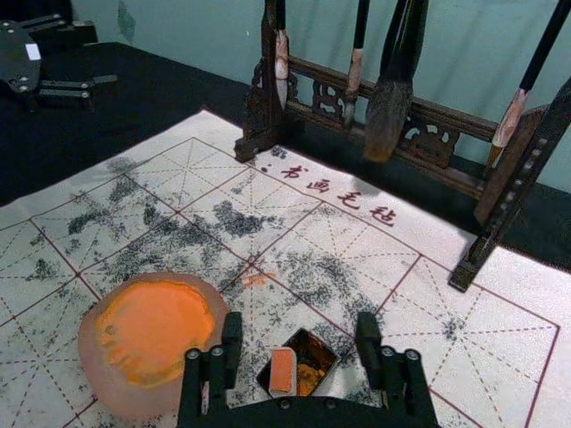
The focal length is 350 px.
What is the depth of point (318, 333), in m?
0.24
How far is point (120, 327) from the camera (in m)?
0.23
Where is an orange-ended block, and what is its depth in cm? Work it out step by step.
Location: (283, 371)
Opposite edges: (270, 371), (296, 371)
Size in pixels = 296 − 270 = 26 px
Actual size ≈ 1.1 cm
Depth = focal length × actual size / size in pixels = 350 × 1.1 / 26 = 14.8 cm
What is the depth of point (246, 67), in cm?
53.2
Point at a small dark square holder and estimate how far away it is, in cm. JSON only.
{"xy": [318, 353], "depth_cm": 19.7}
